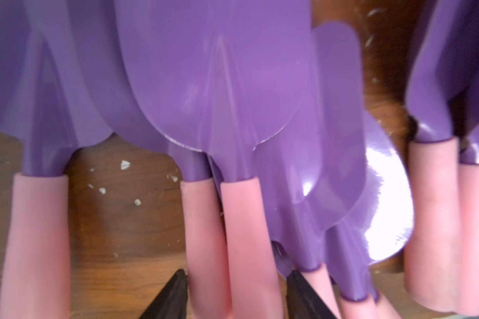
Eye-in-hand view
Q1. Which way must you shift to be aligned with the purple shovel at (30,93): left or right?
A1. left

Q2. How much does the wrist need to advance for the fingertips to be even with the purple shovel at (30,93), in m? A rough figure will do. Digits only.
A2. 0.02

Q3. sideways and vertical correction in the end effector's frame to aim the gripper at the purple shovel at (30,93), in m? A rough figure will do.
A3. 0.09 left; 0.08 up

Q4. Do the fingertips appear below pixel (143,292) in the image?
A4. no

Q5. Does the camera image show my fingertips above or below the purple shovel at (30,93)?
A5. below

